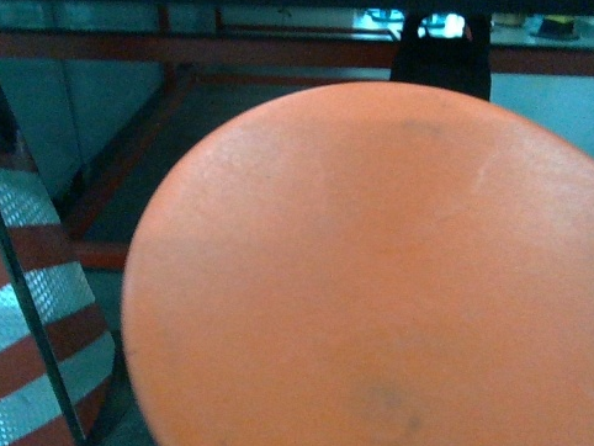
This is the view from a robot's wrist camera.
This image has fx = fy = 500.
**Question:** Tell me if the spot at (317, 293) is nearer to the camera than 50 mm. (Y/N)
**Answer:** N

**Question:** How far from the camera would you say the spot at (329, 197) is?
**Answer:** About 99 mm

**Question:** please estimate depth for the spot at (483, 377)
**Answer:** About 83 mm

**Question:** Which one is farther, camera-wise: the spot at (88, 307) or the spot at (472, 248)?
**Answer:** The spot at (88, 307)

**Question:** Tell me the distance from the viewpoint to the spot at (415, 311).
**Answer:** About 88 mm

**Question:** Report the depth value at the spot at (459, 184).
**Answer:** About 101 mm

**Question:** Judging from the image, how far is the spot at (329, 197) from the spot at (483, 377)?
**Answer:** About 43 mm

